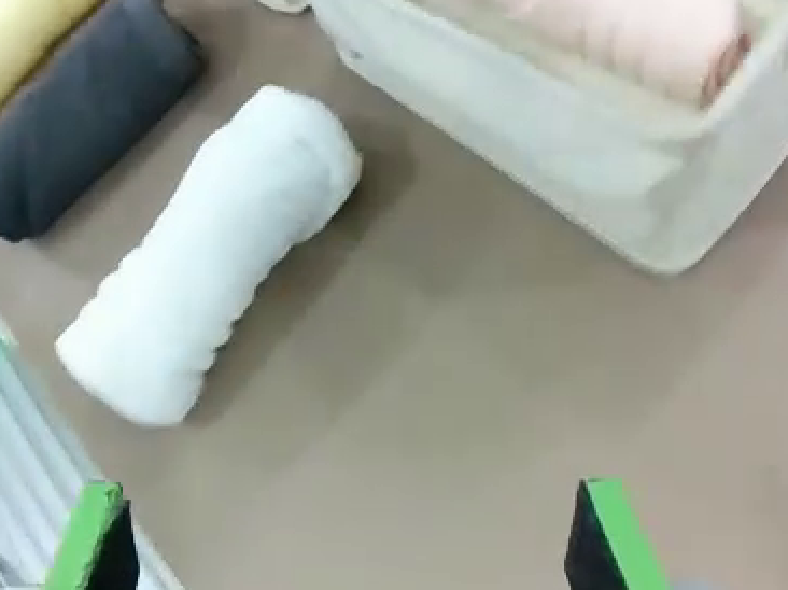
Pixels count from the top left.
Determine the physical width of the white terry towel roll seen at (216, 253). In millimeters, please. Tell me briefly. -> 69mm wide.
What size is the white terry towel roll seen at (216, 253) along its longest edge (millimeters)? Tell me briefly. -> That's around 209mm.
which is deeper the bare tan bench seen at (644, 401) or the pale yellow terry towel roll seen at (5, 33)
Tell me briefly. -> I'd go with the pale yellow terry towel roll.
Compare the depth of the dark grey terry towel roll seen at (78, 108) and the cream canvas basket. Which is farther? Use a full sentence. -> The dark grey terry towel roll is the more distant one.
